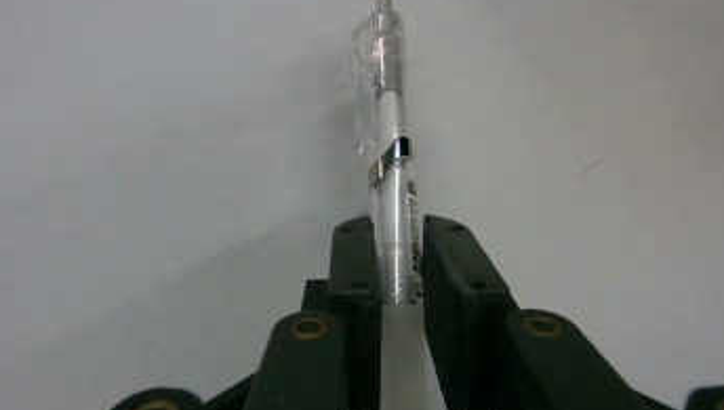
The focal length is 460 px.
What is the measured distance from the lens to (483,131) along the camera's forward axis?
0.513 ft

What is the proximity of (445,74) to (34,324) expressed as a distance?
0.145 metres

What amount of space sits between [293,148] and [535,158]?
8.1 cm

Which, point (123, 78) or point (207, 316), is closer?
point (207, 316)

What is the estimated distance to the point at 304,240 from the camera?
0.130 m

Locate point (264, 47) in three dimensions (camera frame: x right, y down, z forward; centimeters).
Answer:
(-3.4, -5.4, 15.8)

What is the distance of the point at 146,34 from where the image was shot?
0.153 m

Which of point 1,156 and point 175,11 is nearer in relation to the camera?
point 1,156

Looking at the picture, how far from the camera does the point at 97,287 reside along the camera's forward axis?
115 mm

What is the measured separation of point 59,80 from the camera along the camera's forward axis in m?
0.140

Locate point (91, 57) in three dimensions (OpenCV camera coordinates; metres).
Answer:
(-0.086, -0.047, 0.146)

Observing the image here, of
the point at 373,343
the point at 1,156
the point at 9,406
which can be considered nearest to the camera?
the point at 373,343

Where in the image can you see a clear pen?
(390, 150)

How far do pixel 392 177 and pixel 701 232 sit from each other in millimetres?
122

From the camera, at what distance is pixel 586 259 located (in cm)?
14.1

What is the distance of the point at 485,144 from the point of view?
15.4 cm

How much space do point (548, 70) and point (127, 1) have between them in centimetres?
15.3

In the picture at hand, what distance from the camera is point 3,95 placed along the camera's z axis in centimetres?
13.5
